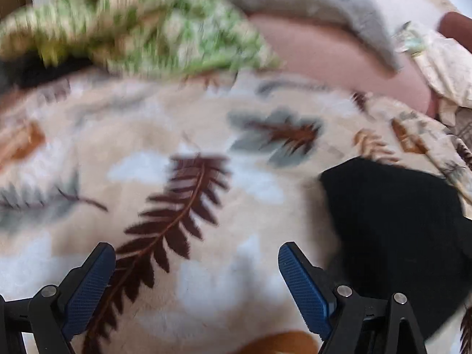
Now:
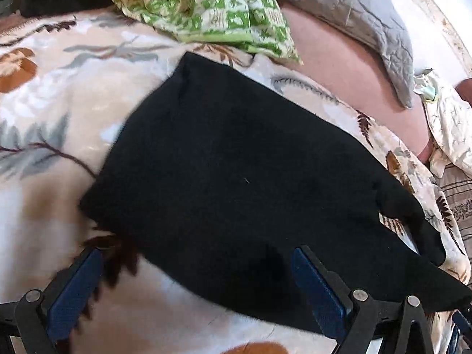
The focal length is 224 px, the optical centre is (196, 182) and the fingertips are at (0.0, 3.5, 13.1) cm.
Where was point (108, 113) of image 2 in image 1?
[109, 158]
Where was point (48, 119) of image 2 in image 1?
[62, 174]
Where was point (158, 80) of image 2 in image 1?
[149, 121]
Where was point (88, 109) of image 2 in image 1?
[93, 159]
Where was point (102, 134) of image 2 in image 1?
[109, 177]
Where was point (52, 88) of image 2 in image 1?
[62, 149]
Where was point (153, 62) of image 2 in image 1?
[140, 109]
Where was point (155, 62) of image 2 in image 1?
[141, 109]
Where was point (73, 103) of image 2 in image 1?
[80, 156]
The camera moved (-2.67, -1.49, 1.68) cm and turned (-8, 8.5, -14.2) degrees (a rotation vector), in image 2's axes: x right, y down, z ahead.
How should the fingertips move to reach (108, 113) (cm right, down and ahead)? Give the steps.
In image 1: (109, 158)
Lens distortion: large, but it mostly cancels out here
With the camera's turn undone = (109, 158) rotated by (8, -8.5, 14.2) degrees = (79, 95)
Parallax in x = 79 − 108 = -29 px
Pixels from centre = 79 − 196 = -117 px
Depth = (focal length × move right − pixels from centre × move ahead) / parallax = (224 × (-2.67) − (-117) × 1.68) / (-29) = (-598.08 − (-196.56)) / (-29) = -401.52 / (-29) = 13.8 cm
Right of the camera ≈ -6.0 cm
Down from the camera ≈ -4.6 cm
Offset = (right, down, depth) − fingertips = (-6.0, -4.6, 13.8) − (0.0, 3.5, 13.1) = (-6.0, -8.1, 0.7) cm
Would the fingertips close on that exact spot? no
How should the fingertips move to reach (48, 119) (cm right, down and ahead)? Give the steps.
In image 1: (62, 174)
Lens distortion: too large to triangulate
Depth ≈ 14.4 cm
Right of the camera ≈ -11.7 cm
Down from the camera ≈ -4.9 cm
Offset = (right, down, depth) − fingertips = (-11.7, -4.9, 14.4) − (0.0, 3.5, 13.1) = (-11.7, -8.4, 1.3) cm
Would the fingertips close on that exact spot? no
